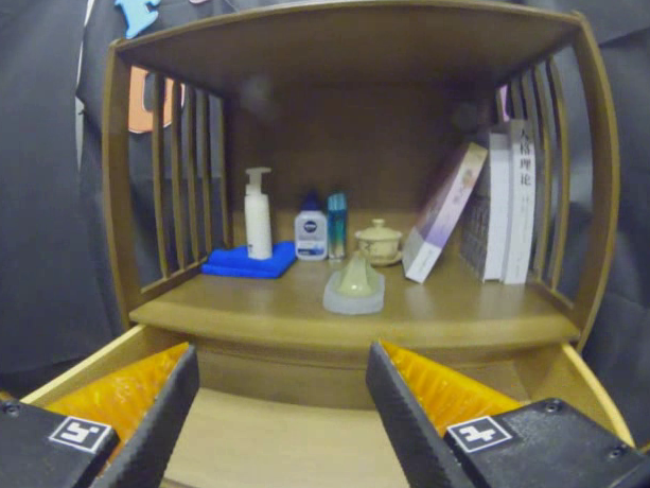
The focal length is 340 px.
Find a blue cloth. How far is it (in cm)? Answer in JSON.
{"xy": [228, 263], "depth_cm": 55.9}
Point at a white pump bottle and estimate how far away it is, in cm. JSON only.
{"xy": [257, 199], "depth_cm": 59.9}
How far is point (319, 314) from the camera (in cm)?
39.8
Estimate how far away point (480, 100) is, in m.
0.54
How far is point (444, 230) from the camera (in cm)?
45.3
